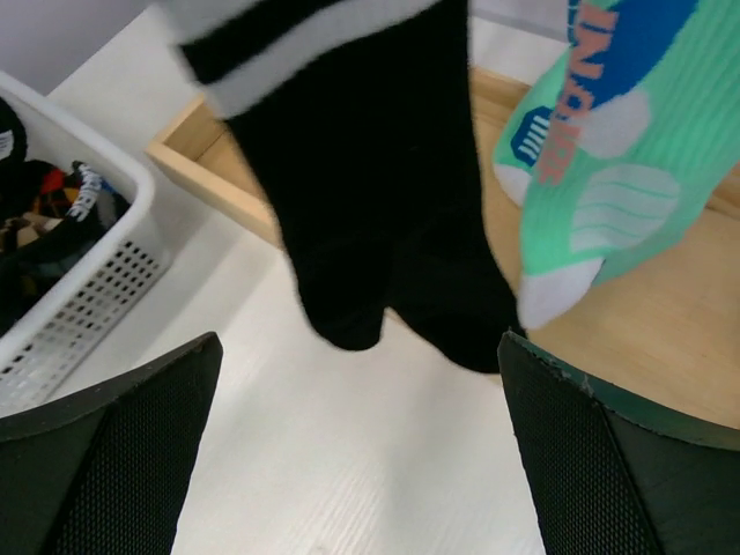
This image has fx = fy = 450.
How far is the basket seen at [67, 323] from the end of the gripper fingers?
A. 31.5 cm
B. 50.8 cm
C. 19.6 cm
A
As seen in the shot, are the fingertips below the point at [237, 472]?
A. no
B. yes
A
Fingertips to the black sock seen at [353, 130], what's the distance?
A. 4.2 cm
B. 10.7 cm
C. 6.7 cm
C
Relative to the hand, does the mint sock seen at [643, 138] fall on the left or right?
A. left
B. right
B
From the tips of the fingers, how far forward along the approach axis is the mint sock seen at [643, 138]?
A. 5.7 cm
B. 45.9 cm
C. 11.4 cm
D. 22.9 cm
A
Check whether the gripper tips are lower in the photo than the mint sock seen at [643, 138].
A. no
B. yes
B
